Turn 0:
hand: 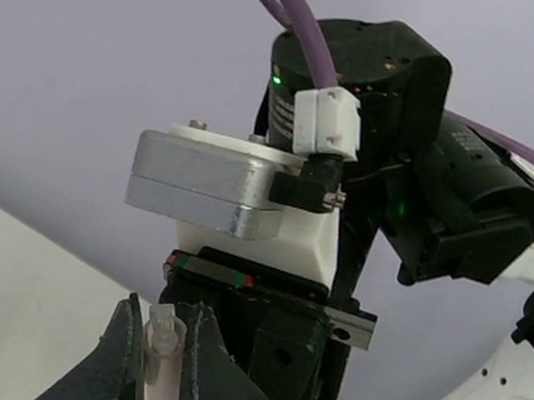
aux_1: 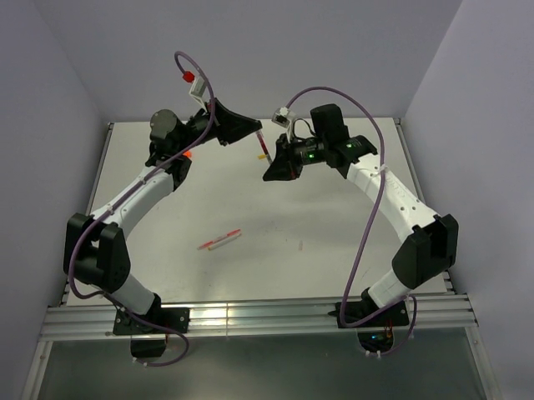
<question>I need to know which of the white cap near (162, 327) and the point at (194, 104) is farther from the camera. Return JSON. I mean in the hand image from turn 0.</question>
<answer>{"estimate": "point at (194, 104)"}</answer>
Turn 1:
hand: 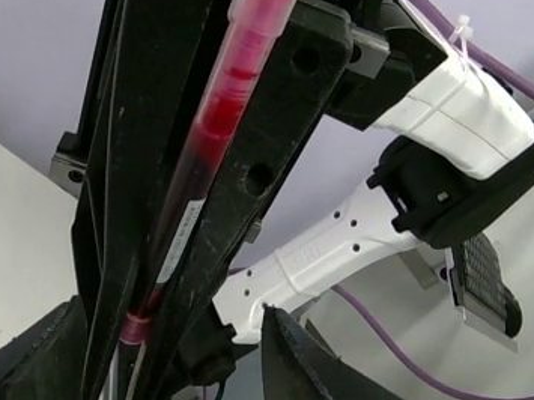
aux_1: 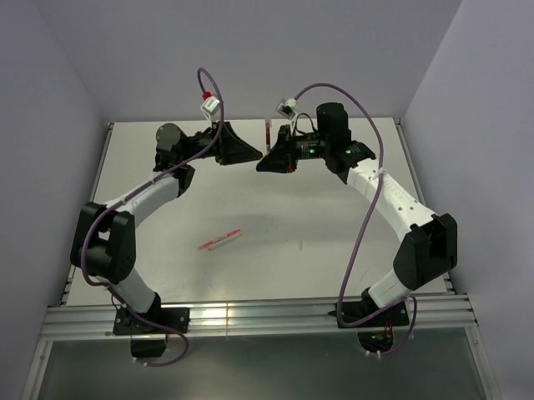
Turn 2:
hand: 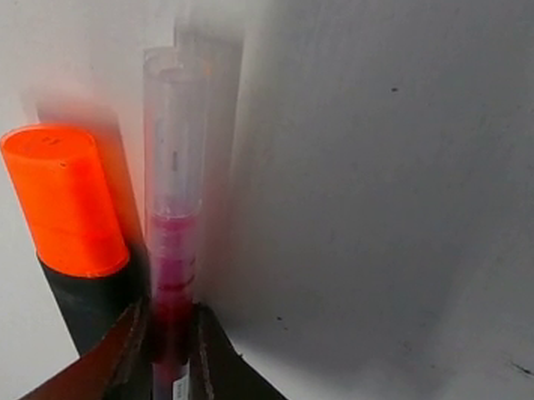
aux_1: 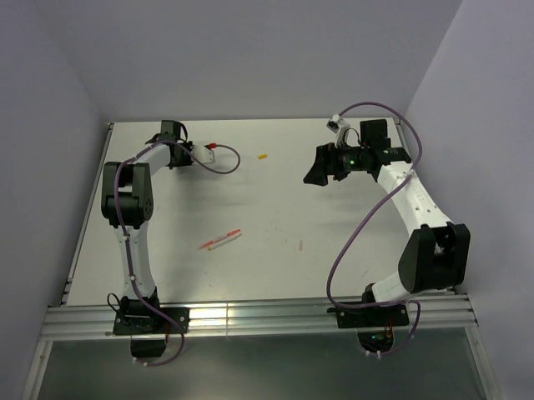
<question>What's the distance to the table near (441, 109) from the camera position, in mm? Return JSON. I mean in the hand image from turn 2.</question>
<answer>{"estimate_mm": 94}</answer>
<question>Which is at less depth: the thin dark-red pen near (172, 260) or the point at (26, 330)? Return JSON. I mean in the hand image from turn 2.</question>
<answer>{"estimate": "thin dark-red pen near (172, 260)"}</answer>
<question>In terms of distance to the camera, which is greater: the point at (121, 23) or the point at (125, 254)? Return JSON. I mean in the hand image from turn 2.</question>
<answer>{"estimate": "point at (125, 254)"}</answer>
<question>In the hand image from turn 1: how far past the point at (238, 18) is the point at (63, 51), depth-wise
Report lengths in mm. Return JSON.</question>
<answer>{"estimate_mm": 577}</answer>
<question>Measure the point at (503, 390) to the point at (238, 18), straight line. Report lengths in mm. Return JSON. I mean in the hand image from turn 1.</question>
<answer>{"estimate_mm": 1362}</answer>
